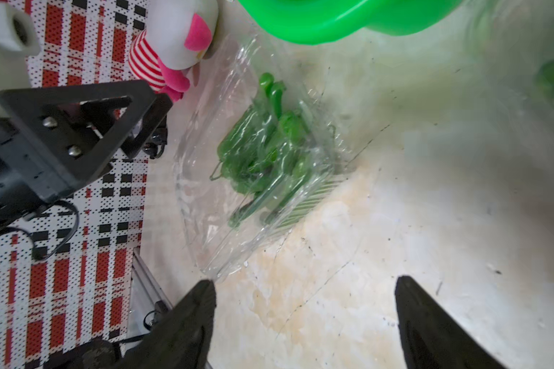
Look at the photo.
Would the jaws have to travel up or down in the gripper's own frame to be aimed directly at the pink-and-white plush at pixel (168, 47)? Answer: up
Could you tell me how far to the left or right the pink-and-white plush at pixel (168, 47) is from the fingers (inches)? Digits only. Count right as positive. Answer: -7.0
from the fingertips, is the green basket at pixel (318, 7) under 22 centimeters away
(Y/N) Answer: Y.
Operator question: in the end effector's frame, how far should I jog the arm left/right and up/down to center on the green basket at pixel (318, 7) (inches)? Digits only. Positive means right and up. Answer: (0.2, 3.8)
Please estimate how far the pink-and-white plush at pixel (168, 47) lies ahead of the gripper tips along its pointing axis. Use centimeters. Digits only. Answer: 28.4
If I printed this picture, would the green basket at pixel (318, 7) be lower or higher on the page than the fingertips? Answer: Higher.
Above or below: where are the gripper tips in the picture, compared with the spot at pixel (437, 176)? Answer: Below.
